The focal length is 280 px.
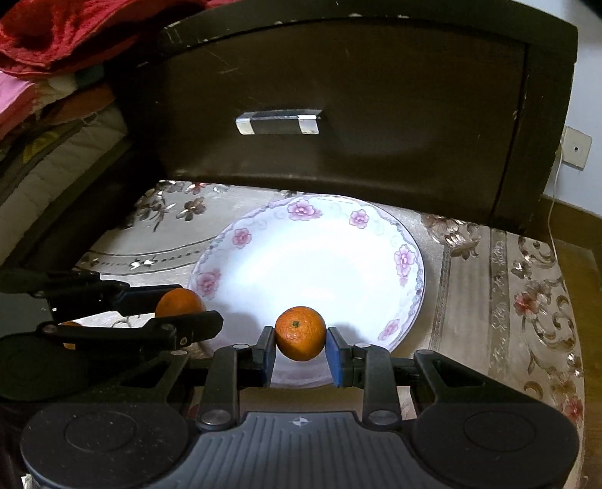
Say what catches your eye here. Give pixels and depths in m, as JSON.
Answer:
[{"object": "plate", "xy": [320, 213], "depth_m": 0.268}, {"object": "floral tablecloth", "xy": [512, 282], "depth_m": 0.197}]

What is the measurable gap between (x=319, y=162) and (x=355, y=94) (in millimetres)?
87

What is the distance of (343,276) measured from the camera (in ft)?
0.752

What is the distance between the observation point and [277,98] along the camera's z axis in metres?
0.257

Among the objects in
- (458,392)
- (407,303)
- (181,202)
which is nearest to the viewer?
(458,392)

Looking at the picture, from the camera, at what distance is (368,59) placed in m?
0.198

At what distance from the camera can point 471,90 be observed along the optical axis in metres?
0.177

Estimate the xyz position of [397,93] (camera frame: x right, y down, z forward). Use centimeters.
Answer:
(8.1, -13.0, 21.0)

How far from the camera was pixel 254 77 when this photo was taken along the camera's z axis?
0.247 m

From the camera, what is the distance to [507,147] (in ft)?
0.633

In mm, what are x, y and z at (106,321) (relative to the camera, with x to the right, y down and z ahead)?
(-202, 76, 236)

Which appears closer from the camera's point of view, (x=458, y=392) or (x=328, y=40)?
(x=458, y=392)

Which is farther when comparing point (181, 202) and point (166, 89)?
point (181, 202)

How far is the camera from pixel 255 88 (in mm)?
256

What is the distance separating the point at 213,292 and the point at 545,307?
11.22 inches

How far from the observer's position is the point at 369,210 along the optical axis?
244 millimetres

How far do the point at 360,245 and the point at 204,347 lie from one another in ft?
0.494

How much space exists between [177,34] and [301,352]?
327mm
